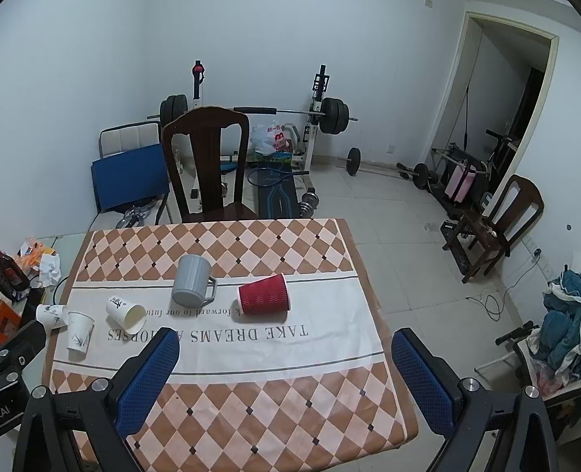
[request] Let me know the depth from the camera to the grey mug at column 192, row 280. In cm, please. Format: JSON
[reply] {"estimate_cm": 52.1}
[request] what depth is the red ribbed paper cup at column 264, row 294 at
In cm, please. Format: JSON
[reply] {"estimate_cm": 52.4}
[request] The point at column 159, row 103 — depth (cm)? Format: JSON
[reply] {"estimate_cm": 185.6}
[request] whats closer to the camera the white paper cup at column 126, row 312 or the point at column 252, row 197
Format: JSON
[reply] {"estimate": "white paper cup at column 126, row 312"}
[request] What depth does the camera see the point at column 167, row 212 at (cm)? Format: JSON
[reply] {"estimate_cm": 134.2}
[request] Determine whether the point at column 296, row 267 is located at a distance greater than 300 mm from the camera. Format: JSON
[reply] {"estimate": true}
